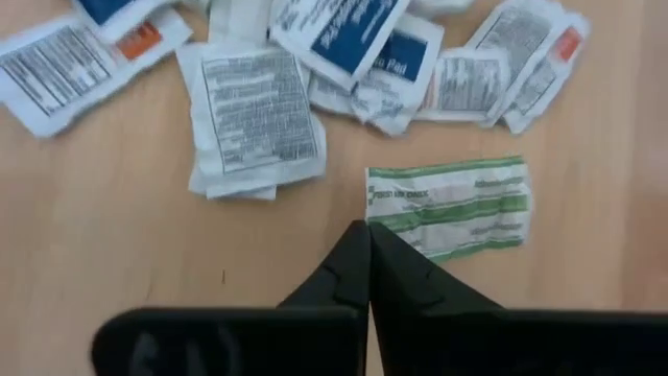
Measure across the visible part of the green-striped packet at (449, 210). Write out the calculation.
True span ≈ 3.8 cm
Endpoints: (445, 164), (453, 256)
Span in pixels = √((453 - 445)² + (256 - 164)²) = 92 px
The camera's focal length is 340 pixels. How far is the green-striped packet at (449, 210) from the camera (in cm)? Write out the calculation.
Depth = focal length × true span / span in pixels = 340 × 3.8 / 92 = 14.0 cm
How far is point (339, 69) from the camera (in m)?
0.13
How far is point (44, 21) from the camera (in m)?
0.12
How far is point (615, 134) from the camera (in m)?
0.16
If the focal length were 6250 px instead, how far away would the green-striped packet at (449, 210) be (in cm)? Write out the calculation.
Depth = focal length × true span / span in pixels = 6250 × 3.8 / 92 = 258.2 cm
